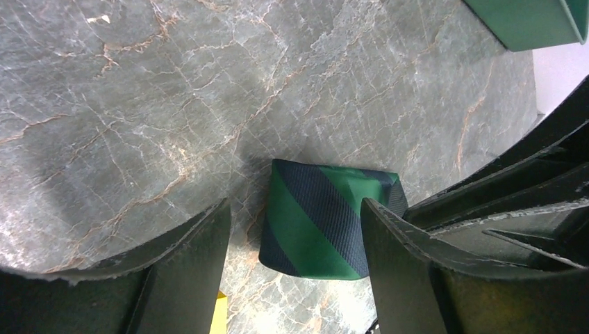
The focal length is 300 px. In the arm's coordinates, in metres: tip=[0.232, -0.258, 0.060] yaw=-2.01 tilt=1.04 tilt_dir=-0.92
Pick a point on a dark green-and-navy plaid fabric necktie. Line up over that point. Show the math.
Dark green-and-navy plaid fabric necktie: pixel (312, 248)
Where the gripper would land: (271, 201)
Gap right in the image ≈ 0.011 m
Gap up in the image ≈ -0.024 m
Image right, in the arm's axes = (cos(yaw), sin(yaw)) = (cos(-2.01), sin(-2.01)) = (-0.425, -0.905)
Image up, in the arm's axes = (-sin(yaw), cos(yaw)) = (0.905, -0.425)
Move = gap right · image right + gap up · image up = 0.011 · (-0.425, -0.905) + (-0.024) · (0.905, -0.425) = (-0.026, 0.000) m
Goal = tip + move = (0.232, -0.258) + (-0.026, 0.000) = (0.206, -0.258) m
Length of the move = √((-0.026)² + 0.000²) = 0.026 m
Lined up to begin with (within 0.02 m)? 0.026 ≥ 0.02, so no
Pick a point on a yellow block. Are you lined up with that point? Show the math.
Yellow block: pixel (221, 319)
Where the gripper would land: (271, 201)
Gap right in the image ≈ -0.023 m
Gap up in the image ≈ -0.066 m
Image right, in the arm's axes = (cos(yaw), sin(yaw)) = (cos(-2.01), sin(-2.01)) = (-0.425, -0.905)
Image up, in the arm's axes = (-sin(yaw), cos(yaw)) = (0.905, -0.425)
Move = gap right · image right + gap up · image up = -0.023 · (-0.425, -0.905) + (-0.066) · (0.905, -0.425) = (-0.050, 0.049) m
Goal = tip + move = (0.232, -0.258) + (-0.050, 0.049) = (0.182, -0.209) m
Length of the move = √((-0.050)² + 0.049²) = 0.070 m
Lined up (within 0.02 m)? 0.070 ≥ 0.02, so no
